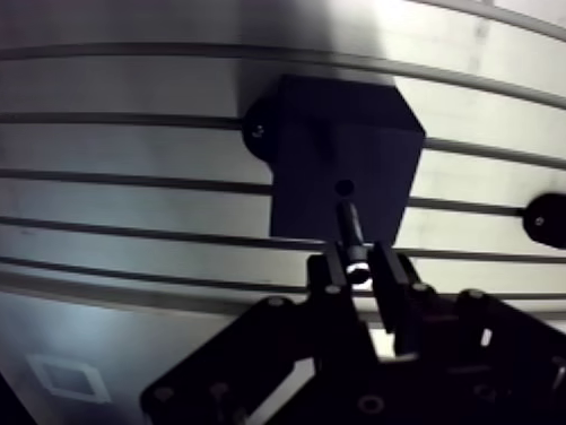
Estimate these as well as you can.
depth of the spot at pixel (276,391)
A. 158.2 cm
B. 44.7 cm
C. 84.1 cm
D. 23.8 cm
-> B. 44.7 cm
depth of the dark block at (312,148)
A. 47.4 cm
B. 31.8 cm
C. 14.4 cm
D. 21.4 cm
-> D. 21.4 cm
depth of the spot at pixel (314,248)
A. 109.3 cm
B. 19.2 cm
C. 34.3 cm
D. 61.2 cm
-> C. 34.3 cm
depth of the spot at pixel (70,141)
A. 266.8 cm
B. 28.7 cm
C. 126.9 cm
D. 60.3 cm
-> B. 28.7 cm
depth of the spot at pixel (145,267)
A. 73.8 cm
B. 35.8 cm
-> B. 35.8 cm
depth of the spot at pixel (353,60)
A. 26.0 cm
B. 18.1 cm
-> A. 26.0 cm
